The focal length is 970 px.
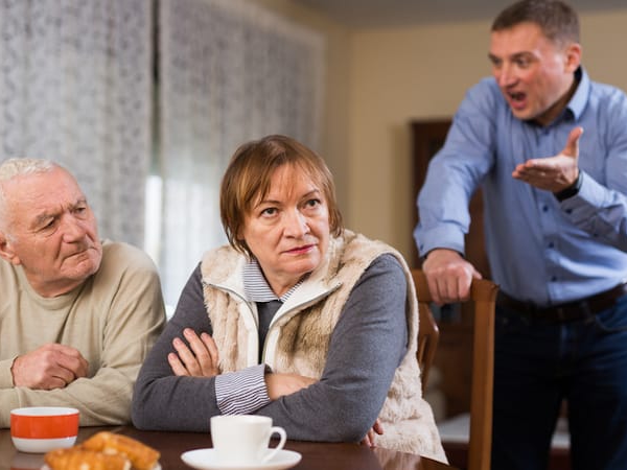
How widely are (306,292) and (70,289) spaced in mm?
552

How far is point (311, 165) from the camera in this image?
1.70 m

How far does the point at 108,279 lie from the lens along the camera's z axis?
1.95 meters

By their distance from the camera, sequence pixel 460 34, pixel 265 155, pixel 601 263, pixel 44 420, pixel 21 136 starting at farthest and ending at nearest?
pixel 460 34
pixel 21 136
pixel 601 263
pixel 265 155
pixel 44 420

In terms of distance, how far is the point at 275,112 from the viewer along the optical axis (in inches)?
246

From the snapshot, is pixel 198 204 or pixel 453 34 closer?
pixel 198 204

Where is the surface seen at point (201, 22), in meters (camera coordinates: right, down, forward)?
(-0.63, -1.20, 5.46)

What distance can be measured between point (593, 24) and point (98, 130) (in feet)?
12.6

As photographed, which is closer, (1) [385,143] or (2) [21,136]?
(2) [21,136]

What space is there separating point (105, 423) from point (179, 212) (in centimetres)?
358

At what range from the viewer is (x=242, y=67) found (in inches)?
233

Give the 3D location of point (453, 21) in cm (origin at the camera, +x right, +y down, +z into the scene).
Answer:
(101, -155, 705)

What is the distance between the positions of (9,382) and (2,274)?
0.33 m

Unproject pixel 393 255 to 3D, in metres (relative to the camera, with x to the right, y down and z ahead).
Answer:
(0.14, 0.04, 1.75)

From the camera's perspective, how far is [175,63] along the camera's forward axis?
522 cm

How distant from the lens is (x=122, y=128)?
4779 mm

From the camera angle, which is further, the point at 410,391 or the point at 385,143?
the point at 385,143

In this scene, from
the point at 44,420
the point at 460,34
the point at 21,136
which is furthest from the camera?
the point at 460,34

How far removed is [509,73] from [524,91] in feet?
0.19

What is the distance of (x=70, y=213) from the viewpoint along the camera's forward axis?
74.9 inches

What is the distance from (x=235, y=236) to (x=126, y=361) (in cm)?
32

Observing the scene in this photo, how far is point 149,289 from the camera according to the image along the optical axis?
6.37 feet

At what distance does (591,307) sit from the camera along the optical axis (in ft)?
7.92
